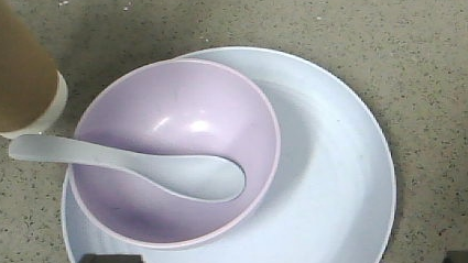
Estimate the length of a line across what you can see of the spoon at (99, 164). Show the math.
Real size ~ 14.9 cm
Edges: (9, 153), (245, 183)
Size in the image = sqrt((245 - 9)**2 + (183 - 153)**2) = 238 px
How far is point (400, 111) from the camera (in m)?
0.430
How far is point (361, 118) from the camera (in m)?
0.399
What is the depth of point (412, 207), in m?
0.391
